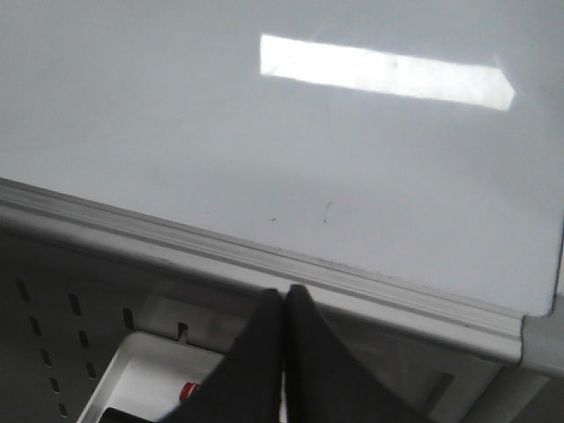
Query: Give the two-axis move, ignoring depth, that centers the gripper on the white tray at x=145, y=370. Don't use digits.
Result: ten centimetres left, fifteen centimetres down
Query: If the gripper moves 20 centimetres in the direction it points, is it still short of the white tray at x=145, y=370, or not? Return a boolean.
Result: false
